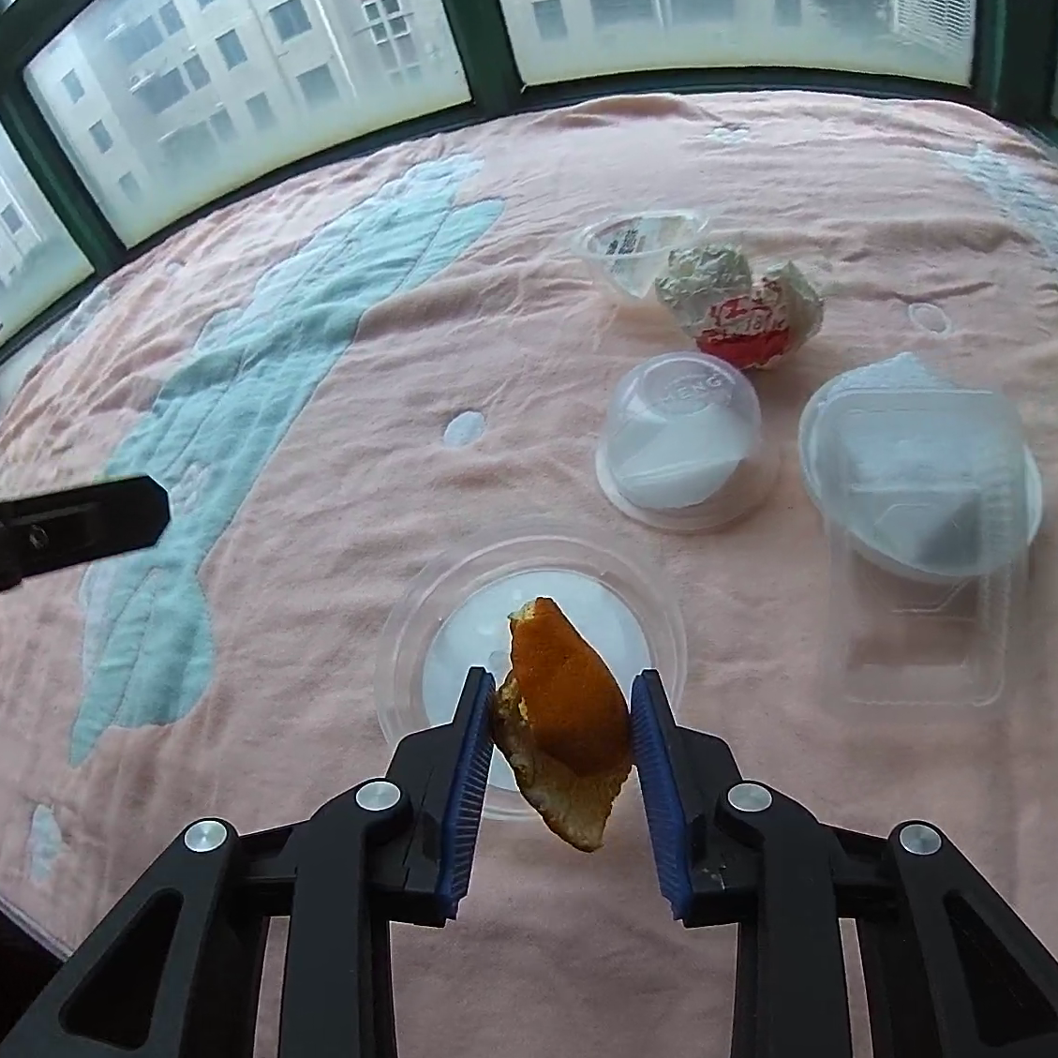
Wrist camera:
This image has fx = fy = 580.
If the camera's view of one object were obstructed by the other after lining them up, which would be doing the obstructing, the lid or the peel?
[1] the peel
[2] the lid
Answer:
[1]
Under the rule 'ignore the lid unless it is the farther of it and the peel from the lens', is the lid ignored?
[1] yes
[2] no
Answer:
[2]
